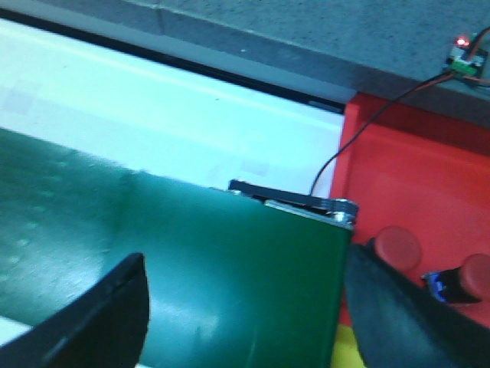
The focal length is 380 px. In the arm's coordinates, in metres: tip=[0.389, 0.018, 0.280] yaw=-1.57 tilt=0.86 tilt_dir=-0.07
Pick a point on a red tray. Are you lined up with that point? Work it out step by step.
Red tray: at (416, 170)
Going straight down, the gripper lands at: (232, 340)
Gap right in the image: about 0.207 m
Gap up in the image: about 0.178 m
Image right, in the arm's axes = (cos(yaw), sin(yaw)) = (cos(-1.57), sin(-1.57)) = (0.001, -1.000)
Image up, in the arm's axes = (-sin(yaw), cos(yaw)) = (1.000, 0.001)
Move = gap right * image right + gap up * image up = 0.207 * (0.001, -1.000) + 0.178 * (1.000, 0.001) = (0.178, -0.207) m
New position = tip + move = (0.389, 0.018) + (0.178, -0.207) = (0.567, -0.189) m
Length of the move = sqrt(0.178^2 + (-0.207)^2) = 0.273 m
Lined up (within 0.02 m)? 0.273 >= 0.02, so no
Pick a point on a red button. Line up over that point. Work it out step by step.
Red button: at (396, 245)
Going straight down, the gripper lands at: (232, 340)
Gap right in the image: about 0.134 m
Gap up in the image: about 0.069 m
Image right, in the arm's axes = (cos(yaw), sin(yaw)) = (cos(-1.57), sin(-1.57)) = (0.001, -1.000)
Image up, in the arm's axes = (-sin(yaw), cos(yaw)) = (1.000, 0.001)
Move = gap right * image right + gap up * image up = 0.134 * (0.001, -1.000) + 0.069 * (1.000, 0.001) = (0.069, -0.134) m
New position = tip + move = (0.389, 0.018) + (0.069, -0.134) = (0.458, -0.116) m
Length of the move = sqrt(0.069^2 + (-0.134)^2) = 0.151 m
Lined up to begin with (within 0.02 m)? 0.151 >= 0.02, so no
